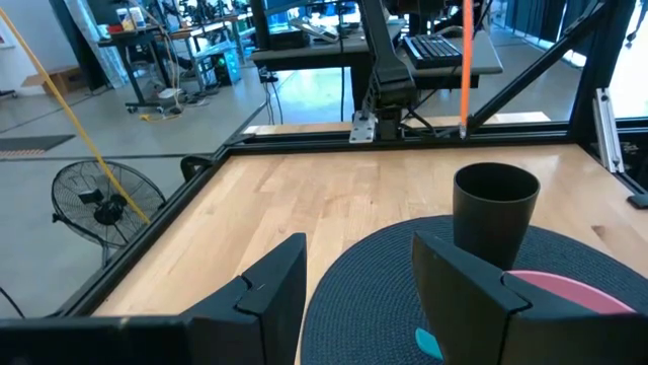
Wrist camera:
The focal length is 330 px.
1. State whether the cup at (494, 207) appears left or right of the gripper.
right
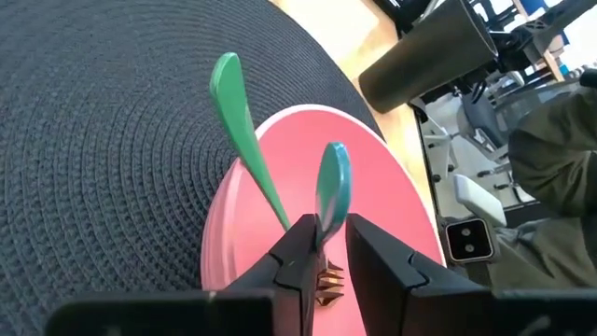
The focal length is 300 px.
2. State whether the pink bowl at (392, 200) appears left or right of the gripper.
right
